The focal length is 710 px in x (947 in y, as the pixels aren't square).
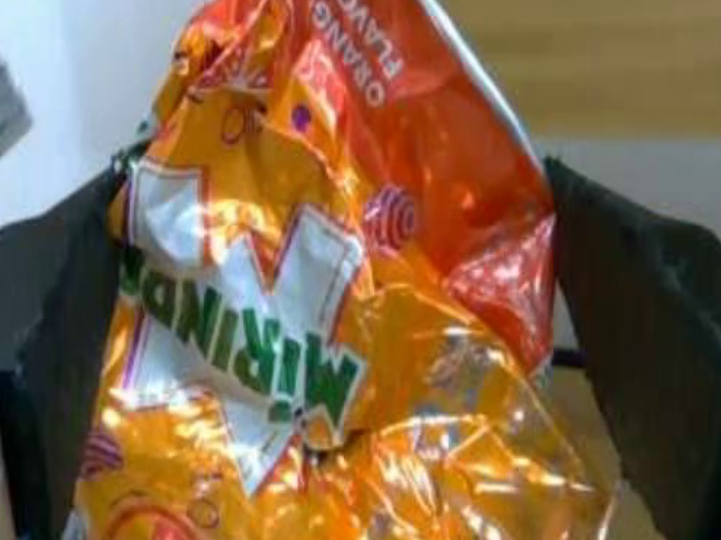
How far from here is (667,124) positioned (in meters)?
0.348

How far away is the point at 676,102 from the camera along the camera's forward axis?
0.345 m

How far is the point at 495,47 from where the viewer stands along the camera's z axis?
360 millimetres

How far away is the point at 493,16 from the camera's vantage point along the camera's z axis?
14.01 inches

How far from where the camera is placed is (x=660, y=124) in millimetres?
349

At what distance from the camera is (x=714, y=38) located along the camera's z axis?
0.332 meters

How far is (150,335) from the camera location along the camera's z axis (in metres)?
0.132
